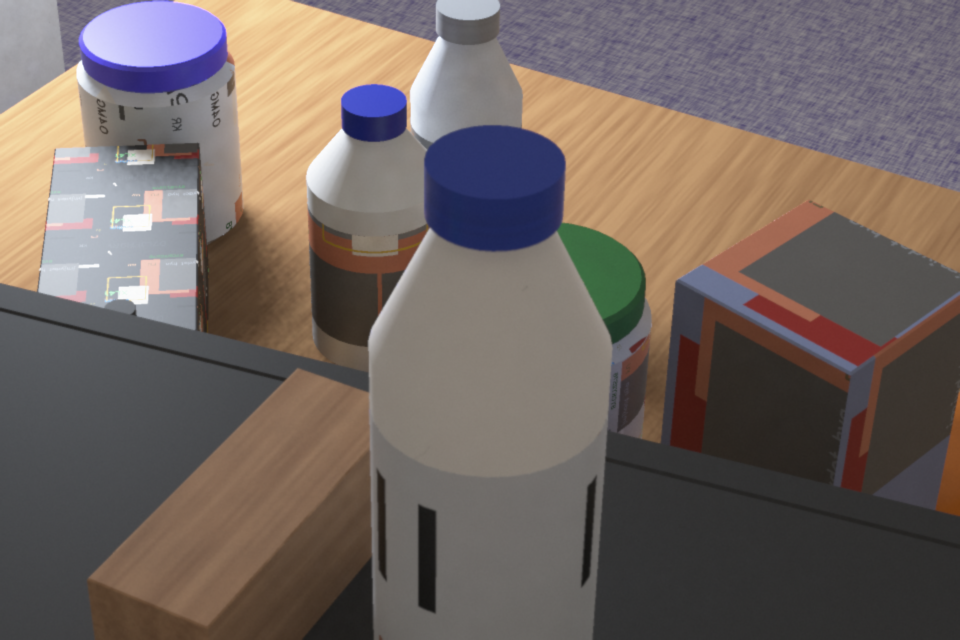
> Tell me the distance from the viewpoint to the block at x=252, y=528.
Around 19.8 in.
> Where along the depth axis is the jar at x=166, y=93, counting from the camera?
Around 38.5 in.
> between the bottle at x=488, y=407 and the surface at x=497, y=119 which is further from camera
The surface at x=497, y=119.
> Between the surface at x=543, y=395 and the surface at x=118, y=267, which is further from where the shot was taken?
The surface at x=118, y=267.
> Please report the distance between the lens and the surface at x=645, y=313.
Around 31.8 in.
